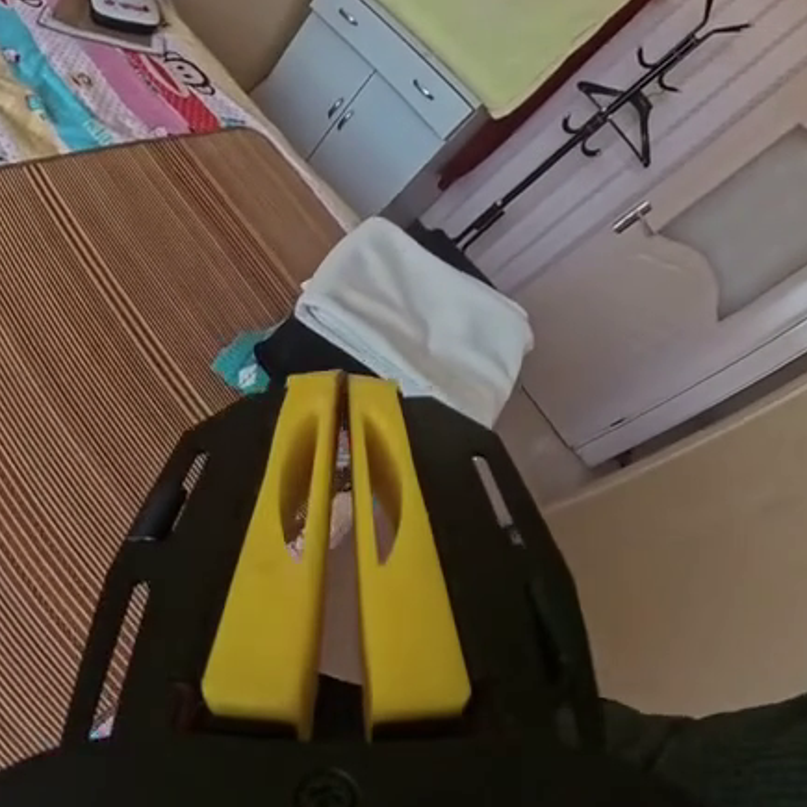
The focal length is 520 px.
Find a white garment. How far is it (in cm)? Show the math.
Position in the image: (420, 325)
Edges: (325, 261), (514, 383)
Apparent size = √((514 − 325)² + (383 − 261)²) = 225 px
True size ≈ 35.2 cm
Distance = focal length × true size ÷ apparent size = 520 × 35.2 ÷ 225 = 81.4 cm
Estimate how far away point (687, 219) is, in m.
1.829
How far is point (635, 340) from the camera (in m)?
2.152
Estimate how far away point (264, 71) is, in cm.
203.1
